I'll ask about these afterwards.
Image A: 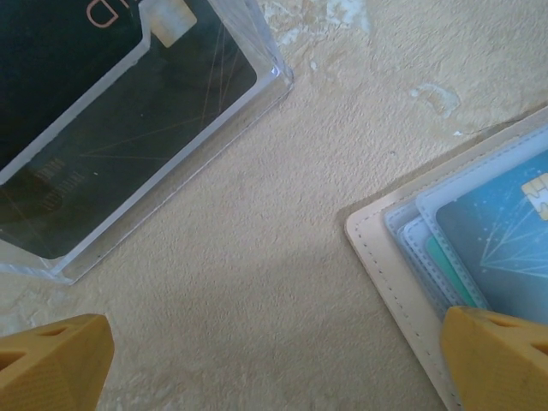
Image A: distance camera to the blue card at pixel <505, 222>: 9.0 cm
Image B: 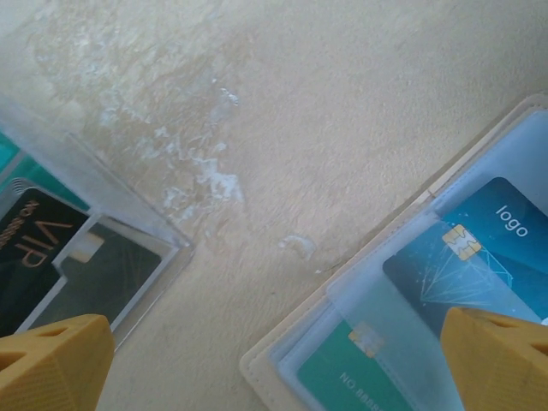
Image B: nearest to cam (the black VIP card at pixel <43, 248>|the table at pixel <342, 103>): the black VIP card
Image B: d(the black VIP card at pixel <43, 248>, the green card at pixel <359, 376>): 12.0 cm
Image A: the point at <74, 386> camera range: 7.9 cm
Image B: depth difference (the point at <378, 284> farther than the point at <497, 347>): 5.3 cm
